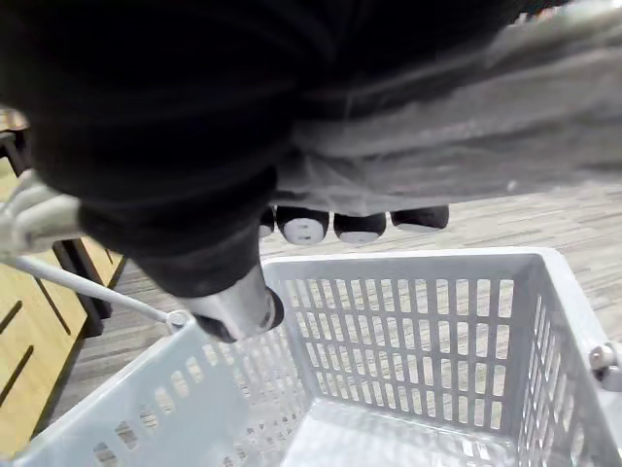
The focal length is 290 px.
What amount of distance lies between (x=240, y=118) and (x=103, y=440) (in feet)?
0.69

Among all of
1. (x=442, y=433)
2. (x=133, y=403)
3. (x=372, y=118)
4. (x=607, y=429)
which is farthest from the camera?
(x=442, y=433)

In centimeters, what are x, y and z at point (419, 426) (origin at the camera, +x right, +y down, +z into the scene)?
(12.5, 19.5, 31.3)

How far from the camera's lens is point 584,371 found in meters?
0.13

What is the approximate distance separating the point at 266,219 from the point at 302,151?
57mm

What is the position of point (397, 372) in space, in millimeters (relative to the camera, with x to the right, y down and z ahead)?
(100, 134, 307)

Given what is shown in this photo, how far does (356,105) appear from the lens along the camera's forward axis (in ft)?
0.20

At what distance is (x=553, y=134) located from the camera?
0.06m

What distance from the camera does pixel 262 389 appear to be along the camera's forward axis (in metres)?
0.28

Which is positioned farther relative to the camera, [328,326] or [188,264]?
[328,326]

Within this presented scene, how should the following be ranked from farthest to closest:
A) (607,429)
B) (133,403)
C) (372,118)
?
1. (133,403)
2. (607,429)
3. (372,118)

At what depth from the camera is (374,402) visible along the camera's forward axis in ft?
1.10

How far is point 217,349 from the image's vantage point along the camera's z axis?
0.819ft

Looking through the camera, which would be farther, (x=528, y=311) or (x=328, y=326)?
(x=328, y=326)

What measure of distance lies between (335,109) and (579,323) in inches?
6.98

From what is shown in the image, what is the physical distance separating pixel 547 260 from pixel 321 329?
0.21m

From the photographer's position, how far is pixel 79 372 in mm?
1011

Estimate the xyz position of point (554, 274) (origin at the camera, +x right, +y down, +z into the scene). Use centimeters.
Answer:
(16.0, 1.9, 18.5)

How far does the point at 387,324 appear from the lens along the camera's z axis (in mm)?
289

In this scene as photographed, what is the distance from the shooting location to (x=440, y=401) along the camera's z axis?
0.29 metres

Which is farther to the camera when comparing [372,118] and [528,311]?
[528,311]

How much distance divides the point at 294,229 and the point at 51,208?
0.475 ft

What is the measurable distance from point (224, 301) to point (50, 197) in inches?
5.88
